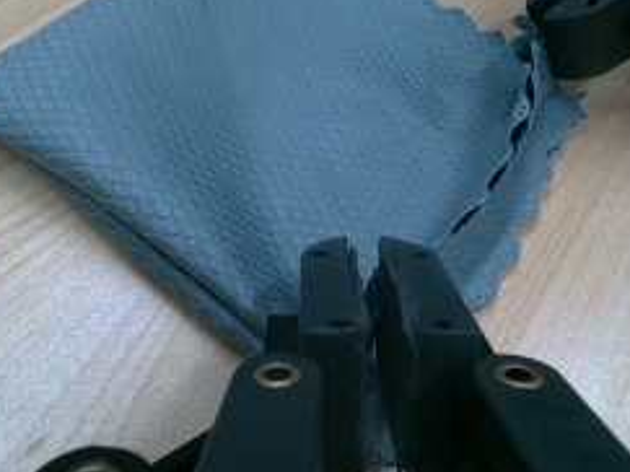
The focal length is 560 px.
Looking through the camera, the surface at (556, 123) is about 6.2in away.
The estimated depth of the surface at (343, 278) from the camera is 3.3in.
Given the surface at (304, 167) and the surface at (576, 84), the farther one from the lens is the surface at (576, 84).
